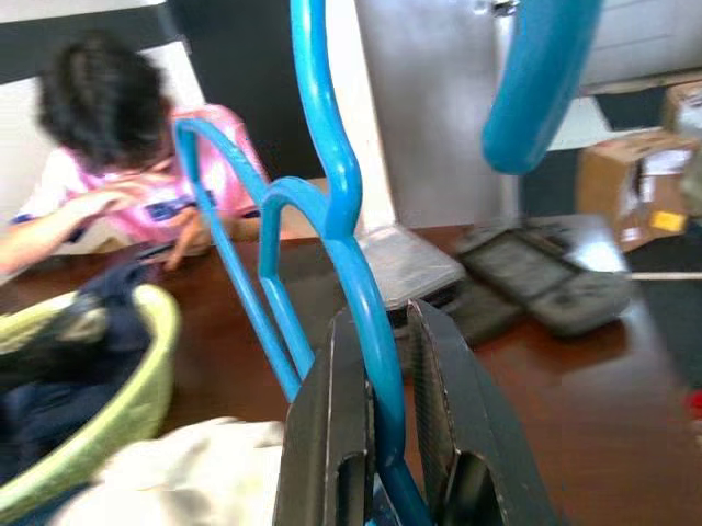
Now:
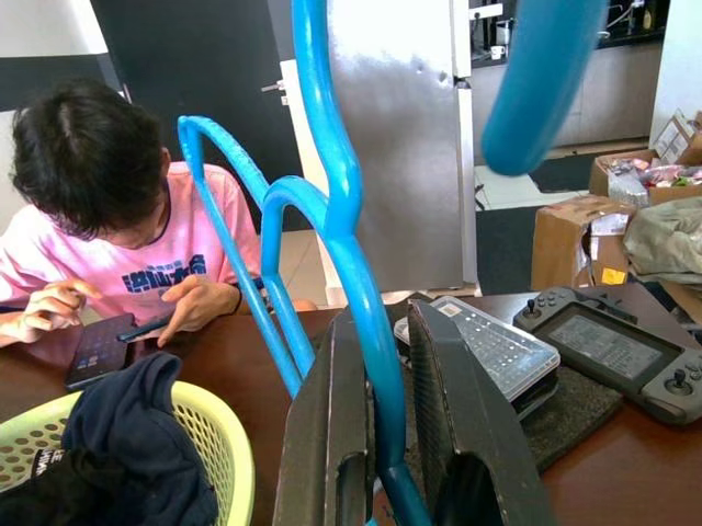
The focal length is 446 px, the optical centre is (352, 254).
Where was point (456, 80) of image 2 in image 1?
[496, 7]
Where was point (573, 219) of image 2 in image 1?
[619, 157]
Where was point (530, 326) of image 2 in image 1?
[460, 249]
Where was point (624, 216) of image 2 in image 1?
[686, 152]
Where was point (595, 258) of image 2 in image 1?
[647, 199]
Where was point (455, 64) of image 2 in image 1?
out of view
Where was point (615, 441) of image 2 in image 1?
[501, 349]
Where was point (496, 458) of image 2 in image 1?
on the gripper
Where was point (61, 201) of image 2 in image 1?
[74, 138]
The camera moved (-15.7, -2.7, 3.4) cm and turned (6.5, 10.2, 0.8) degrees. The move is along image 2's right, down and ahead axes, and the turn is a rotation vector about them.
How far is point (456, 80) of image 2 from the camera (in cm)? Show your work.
Match in image 1: (496, 7)
Lens distortion: small
Corrected for the turn = (496, 7) rotated by (-6.5, -10.2, -0.8) degrees = (404, 76)
Parallax in x = 404 - 456 = -52 px
Pixels from centre = 404 - 352 = 52 px
Depth = (focal length × move right - pixels from centre × move ahead) / parallax = (446 × (-15.7) - 52 × 3.4) / (-52) = (-7002.2 - 176.8) / (-52) = -7179 / (-52) = 138.1 cm
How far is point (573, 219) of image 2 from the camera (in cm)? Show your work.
Match in image 1: (619, 157)
Lens distortion: small
Corrected for the turn = (619, 157) rotated by (-6.5, -10.2, -0.8) degrees = (516, 212)
Parallax in x = 516 - 573 = -57 px
Pixels from centre = 516 - 352 = 164 px
Depth = (focal length × move right - pixels from centre × move ahead) / parallax = (446 × (-15.7) - 164 × 3.4) / (-57) = (-7002.2 - 557.6) / (-57) = -7559.8 / (-57) = 132.6 cm
